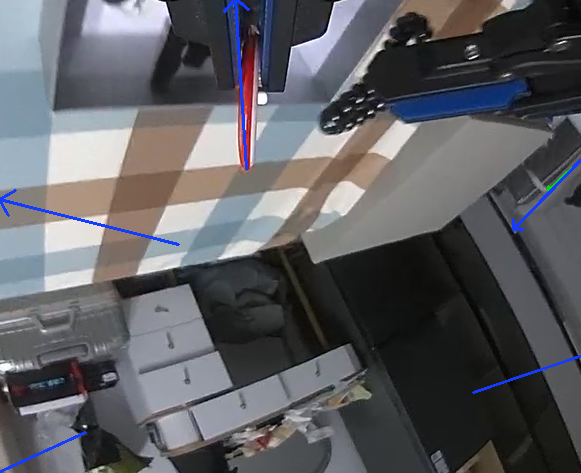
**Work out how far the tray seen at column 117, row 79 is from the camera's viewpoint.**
Approx. 0.212 meters.

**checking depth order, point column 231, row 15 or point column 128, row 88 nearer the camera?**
Point column 231, row 15.

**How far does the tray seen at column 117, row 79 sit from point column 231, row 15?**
Approx. 0.154 meters.

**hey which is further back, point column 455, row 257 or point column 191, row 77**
Point column 455, row 257.

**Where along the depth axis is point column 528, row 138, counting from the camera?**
Approx. 0.692 meters.

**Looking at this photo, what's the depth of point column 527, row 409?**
Approx. 2.384 meters.

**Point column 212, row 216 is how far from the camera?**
Approx. 0.524 meters.

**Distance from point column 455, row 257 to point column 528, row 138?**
Approx. 2.185 meters.

